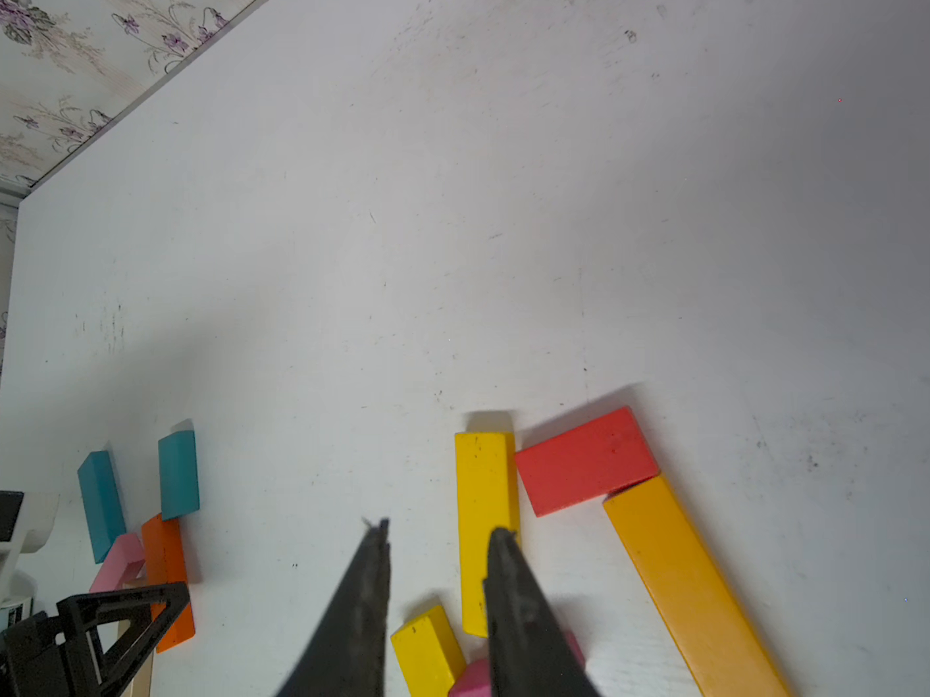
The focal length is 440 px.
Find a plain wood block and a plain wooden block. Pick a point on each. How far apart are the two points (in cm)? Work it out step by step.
Plain wood block: at (720, 645), depth ≈ 17.3 cm
Plain wooden block: at (426, 645), depth ≈ 23.0 cm
Gap across the image ≈ 12.2 cm
Depth gap = 23.0 − 17.3 = 5.7 cm
Straight-line distance = √(gap across the image² + depth gap²) = √(12.2² + 5.7²) = 13.5 cm
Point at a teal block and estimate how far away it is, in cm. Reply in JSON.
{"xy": [180, 487], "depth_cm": 34.2}
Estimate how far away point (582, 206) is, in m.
0.245
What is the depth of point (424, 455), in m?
0.263
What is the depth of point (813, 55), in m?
0.207
